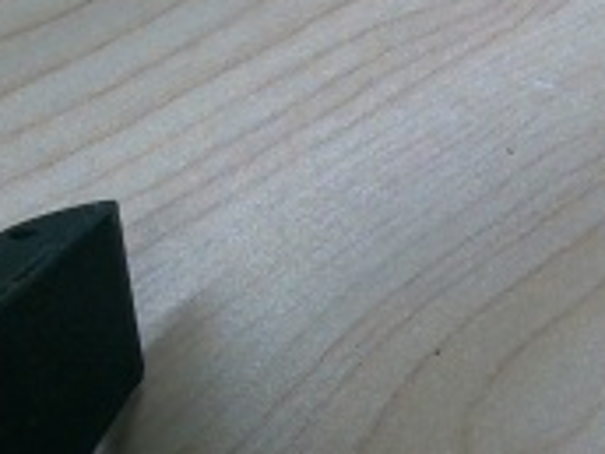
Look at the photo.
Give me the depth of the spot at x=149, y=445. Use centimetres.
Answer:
Somewhere near 9.1 centimetres.
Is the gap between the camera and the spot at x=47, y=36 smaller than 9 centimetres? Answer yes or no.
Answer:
No.
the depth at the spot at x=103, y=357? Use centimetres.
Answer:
Looks like 7.9 centimetres.
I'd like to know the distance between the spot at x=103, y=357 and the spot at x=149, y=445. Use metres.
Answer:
The distance is about 0.017 metres.
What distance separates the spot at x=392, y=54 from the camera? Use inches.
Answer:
The camera is 4.3 inches from the spot at x=392, y=54.
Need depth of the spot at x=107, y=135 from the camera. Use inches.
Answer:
Approximately 4.3 inches.
